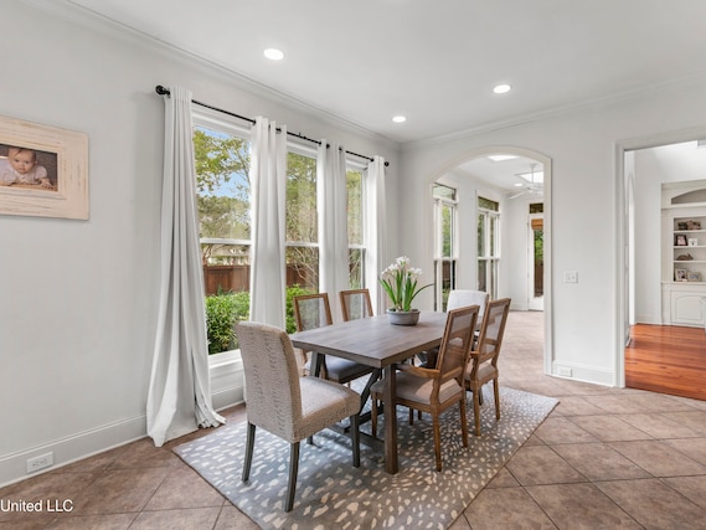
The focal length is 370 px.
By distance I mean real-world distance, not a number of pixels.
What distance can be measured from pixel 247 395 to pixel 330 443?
807 mm

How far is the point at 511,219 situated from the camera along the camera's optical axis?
921 cm

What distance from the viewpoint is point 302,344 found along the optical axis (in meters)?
2.50

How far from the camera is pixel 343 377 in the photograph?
2.84 meters

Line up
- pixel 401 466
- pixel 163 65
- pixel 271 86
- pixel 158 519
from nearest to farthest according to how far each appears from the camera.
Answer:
pixel 158 519, pixel 401 466, pixel 163 65, pixel 271 86

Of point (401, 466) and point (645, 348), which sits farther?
point (645, 348)

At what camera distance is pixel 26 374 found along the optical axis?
7.51 feet

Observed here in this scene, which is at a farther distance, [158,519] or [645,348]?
[645,348]

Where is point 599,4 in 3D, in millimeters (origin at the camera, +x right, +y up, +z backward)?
(1549, 1632, -2311)

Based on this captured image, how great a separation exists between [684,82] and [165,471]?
516 centimetres

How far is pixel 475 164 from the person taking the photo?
21.3 ft

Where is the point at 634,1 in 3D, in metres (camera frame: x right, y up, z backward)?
(1.75, 1.63, -2.28)

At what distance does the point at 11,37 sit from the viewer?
2.24 m

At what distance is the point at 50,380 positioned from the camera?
2375mm

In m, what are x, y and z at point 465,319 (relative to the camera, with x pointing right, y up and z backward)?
(0.70, -0.34, -2.31)

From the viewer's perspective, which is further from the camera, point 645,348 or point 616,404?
point 645,348

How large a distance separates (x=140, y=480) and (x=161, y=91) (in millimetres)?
2626

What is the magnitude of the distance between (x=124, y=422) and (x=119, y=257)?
1.17 metres

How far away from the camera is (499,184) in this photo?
26.8ft

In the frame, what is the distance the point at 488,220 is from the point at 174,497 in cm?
790

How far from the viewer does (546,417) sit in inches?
119

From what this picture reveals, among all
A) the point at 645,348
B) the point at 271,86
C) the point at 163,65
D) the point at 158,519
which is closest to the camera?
the point at 158,519

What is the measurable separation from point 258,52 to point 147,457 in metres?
3.02
